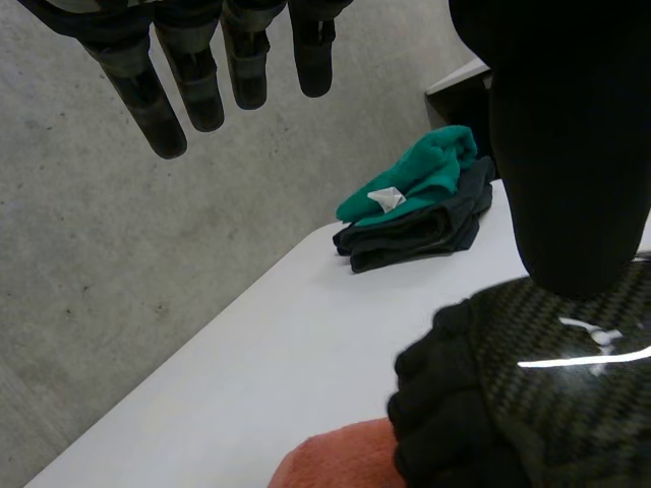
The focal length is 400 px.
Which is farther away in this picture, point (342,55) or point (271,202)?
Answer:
point (342,55)
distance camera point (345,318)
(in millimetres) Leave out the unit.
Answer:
504
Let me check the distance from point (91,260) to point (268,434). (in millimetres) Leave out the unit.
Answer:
401
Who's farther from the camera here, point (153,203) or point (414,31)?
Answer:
point (414,31)
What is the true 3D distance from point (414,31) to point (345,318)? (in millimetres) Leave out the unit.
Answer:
1575
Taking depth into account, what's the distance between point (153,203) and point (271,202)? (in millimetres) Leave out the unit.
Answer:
275
